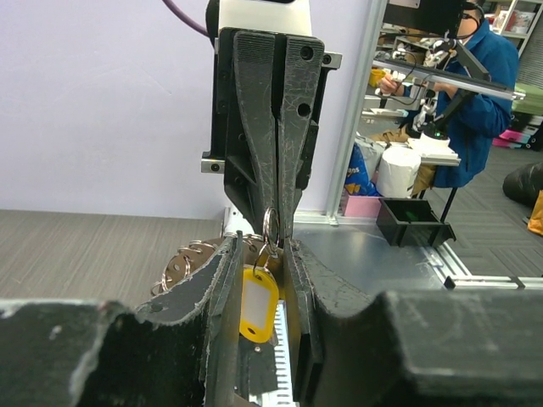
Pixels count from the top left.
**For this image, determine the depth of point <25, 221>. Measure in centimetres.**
79.0 cm, roughly.

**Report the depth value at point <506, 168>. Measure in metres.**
Roughly 3.543 m.

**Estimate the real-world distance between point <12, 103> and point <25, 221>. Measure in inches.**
The distance is about 10.8 in.

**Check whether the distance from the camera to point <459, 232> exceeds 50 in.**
yes

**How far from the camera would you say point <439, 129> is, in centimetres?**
Looks like 130.9 cm.

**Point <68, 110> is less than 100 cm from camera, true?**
yes

